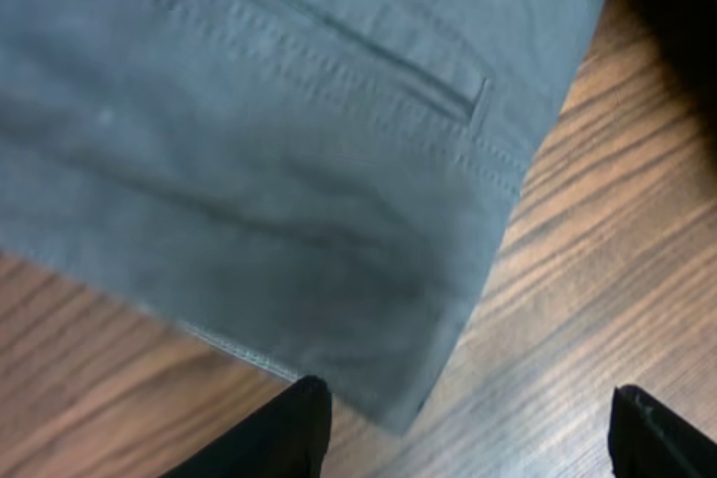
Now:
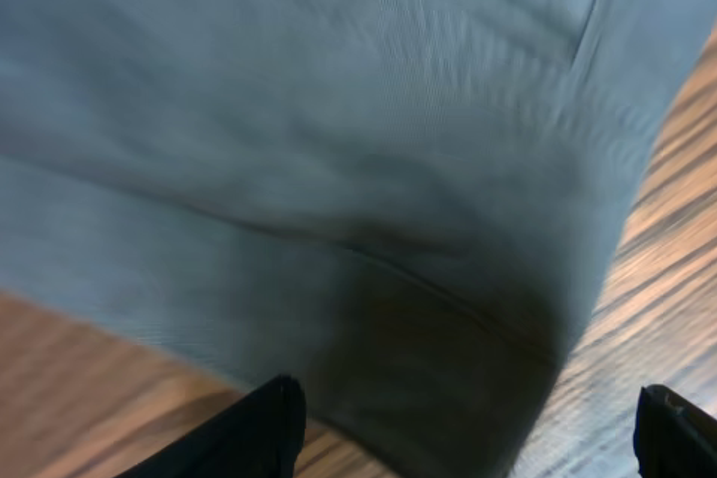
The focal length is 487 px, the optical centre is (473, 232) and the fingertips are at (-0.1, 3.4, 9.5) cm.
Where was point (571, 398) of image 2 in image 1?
[470, 357]
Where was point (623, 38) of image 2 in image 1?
[505, 105]
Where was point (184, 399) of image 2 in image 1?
[175, 360]
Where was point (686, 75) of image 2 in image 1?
[548, 129]
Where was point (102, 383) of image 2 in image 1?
[109, 348]
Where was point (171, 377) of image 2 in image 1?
[166, 343]
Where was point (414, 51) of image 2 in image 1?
[365, 113]
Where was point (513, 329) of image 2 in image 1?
[428, 304]
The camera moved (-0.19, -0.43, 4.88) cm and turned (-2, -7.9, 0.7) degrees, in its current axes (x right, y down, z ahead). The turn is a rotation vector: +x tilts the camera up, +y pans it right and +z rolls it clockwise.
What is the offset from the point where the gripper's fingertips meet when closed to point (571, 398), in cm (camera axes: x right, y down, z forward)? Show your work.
Match in image 1: (470, 357)
Lens distortion: small
Corrected for the turn = (470, 357) rotated by (2, 7.9, -0.7) degrees = (539, 340)
Disparity in y = 340 - 398 = -58 px
Pixels from centre = 340 - 232 = 108 px
Depth = (focal length * move down - pixels from centre * move ahead) / disparity = (487 * (-0.43) - 108 * 4.88) / (-58) = (-209.41 - 527.04) / (-58) = -736.45 / (-58) = 12.7 cm
Right of the camera = (x - centre x) * depth / focal length = (571 - 473) * 12.7 / 487 = 2.6 cm
Down from the camera = (y - centre y) * depth / focal length = (398 - 232) * 12.7 / 487 = 4.3 cm
From the fingertips = (right, down, depth) - fingertips = (2.6, 4.3, 12.7) - (-0.1, 3.4, 9.5) = (2.7, 0.9, 3.2) cm
Between the fingers? no
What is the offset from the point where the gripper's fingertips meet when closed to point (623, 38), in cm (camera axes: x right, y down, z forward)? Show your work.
Match in image 1: (505, 105)
Lens distortion: small
Corrected for the turn = (505, 105) rotated by (2, 7.9, -0.7) degrees = (572, 83)
Disparity in x = 572 - 623 = -51 px
Pixels from centre = 572 - 473 = 99 px
Depth = (focal length * move right - pixels from centre * move ahead) / disparity = (487 * (-0.19) - 99 * 4.88) / (-51) = (-92.53 - 483.12) / (-51) = -575.65 / (-51) = 11.3 cm
Right of the camera = (x - centre x) * depth / focal length = (623 - 473) * 11.3 / 487 = 3.5 cm
Down from the camera = (y - centre y) * depth / focal length = (38 - 232) * 11.3 / 487 = -4.5 cm
From the fingertips = (right, down, depth) - fingertips = (3.5, -4.5, 11.3) - (-0.1, 3.4, 9.5) = (3.6, -7.9, 1.8) cm
Between the fingers? no
